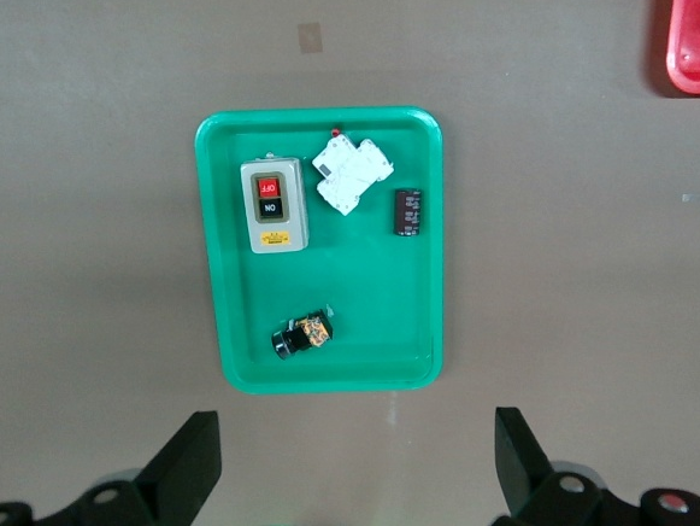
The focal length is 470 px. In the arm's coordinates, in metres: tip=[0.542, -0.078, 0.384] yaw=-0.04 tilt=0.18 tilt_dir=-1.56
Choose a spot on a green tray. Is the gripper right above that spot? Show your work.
Green tray: at (378, 278)
Where the gripper would land: (376, 207)
Error right in the image ~ 0.000 m
Error up in the image ~ -0.087 m
Image right, in the arm's axes = (cos(yaw), sin(yaw)) = (cos(-0.04), sin(-0.04)) = (0.999, -0.040)
Image up, in the arm's axes = (-sin(yaw), cos(yaw)) = (0.040, 0.999)
Move = error right * image right + error up * image up = 0.000 * (0.999, -0.040) + (-0.087) * (0.040, 0.999) = (-0.003, -0.087) m
New position = tip + move = (0.542, -0.078) + (-0.003, -0.087) = (0.539, -0.165) m
Distance to move = sqrt((-0.003)**2 + (-0.087)**2) = 0.087 m
Lined up (within 0.02 m)? 0.087 >= 0.02, so no
